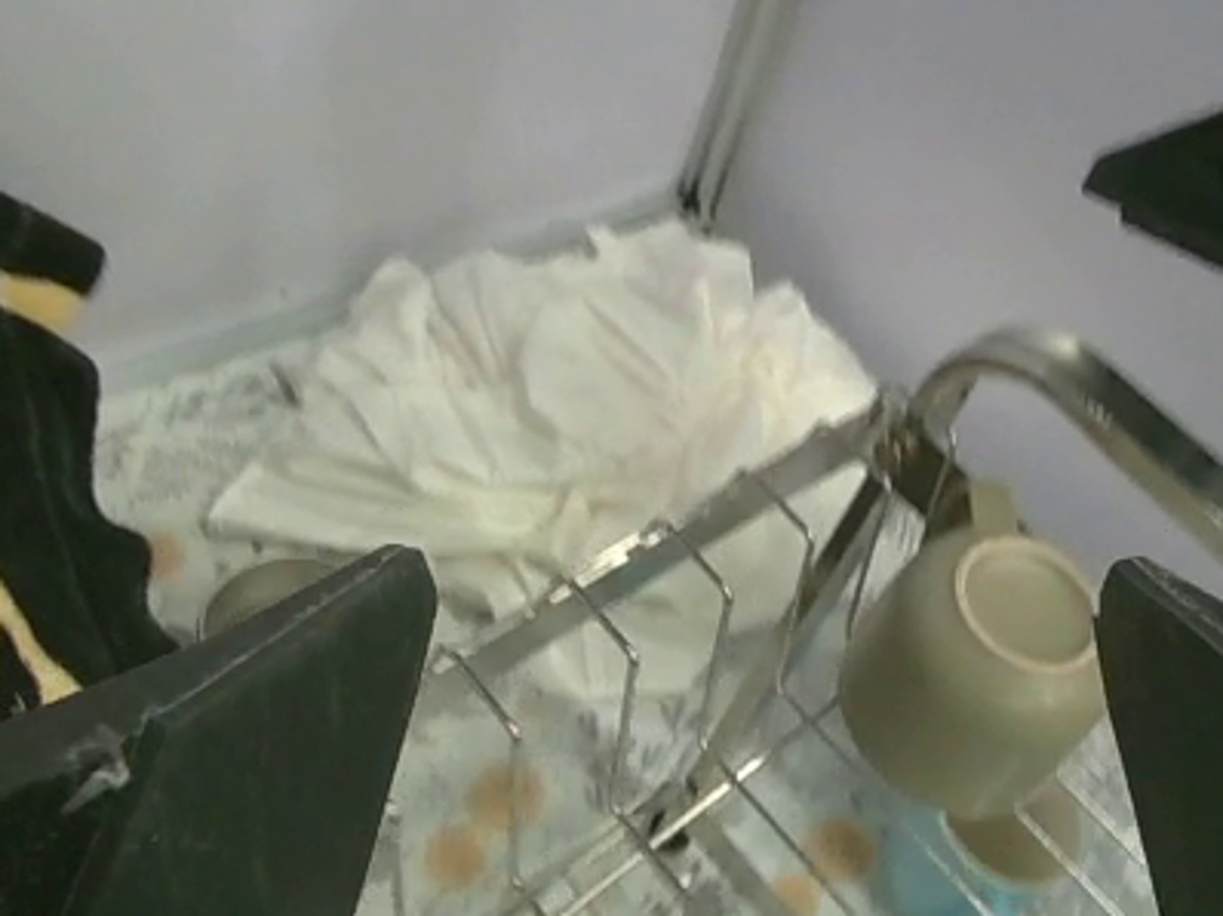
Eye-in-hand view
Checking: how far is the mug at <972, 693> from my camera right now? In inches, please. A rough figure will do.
11
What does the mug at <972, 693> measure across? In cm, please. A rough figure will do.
7
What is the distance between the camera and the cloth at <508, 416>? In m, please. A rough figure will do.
0.70
